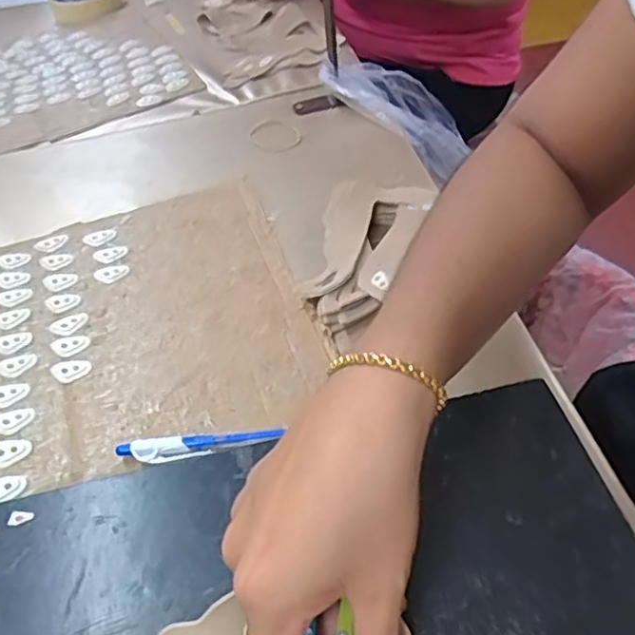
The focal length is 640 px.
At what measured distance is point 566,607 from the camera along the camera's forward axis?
0.894 ft

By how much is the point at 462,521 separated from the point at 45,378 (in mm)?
264

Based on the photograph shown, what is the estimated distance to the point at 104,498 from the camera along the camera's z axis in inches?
12.57

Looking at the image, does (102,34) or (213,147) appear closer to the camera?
(213,147)

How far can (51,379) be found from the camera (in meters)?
0.398

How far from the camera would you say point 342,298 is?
0.414 m

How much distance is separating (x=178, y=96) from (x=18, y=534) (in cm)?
46.0

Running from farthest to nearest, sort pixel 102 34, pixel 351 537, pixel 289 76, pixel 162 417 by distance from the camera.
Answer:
pixel 102 34, pixel 289 76, pixel 162 417, pixel 351 537

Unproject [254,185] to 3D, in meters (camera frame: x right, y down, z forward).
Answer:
(-0.051, -0.106, 0.517)

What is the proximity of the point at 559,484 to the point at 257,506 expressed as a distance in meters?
0.153

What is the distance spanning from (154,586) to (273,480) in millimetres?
94

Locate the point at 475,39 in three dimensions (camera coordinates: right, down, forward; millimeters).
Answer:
(202, -355, 823)

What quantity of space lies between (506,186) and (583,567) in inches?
7.11

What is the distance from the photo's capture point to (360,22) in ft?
2.541

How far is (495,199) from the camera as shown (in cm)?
32.0

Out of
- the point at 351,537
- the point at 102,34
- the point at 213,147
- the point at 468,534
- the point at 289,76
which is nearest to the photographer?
the point at 351,537

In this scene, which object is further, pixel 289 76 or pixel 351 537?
pixel 289 76

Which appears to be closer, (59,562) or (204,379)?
(59,562)

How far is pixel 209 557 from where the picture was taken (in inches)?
11.69

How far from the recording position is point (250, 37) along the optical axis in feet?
2.291

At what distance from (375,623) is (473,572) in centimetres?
6.7

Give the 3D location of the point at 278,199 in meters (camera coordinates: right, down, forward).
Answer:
(-0.031, -0.094, 0.511)

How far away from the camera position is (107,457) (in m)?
0.359
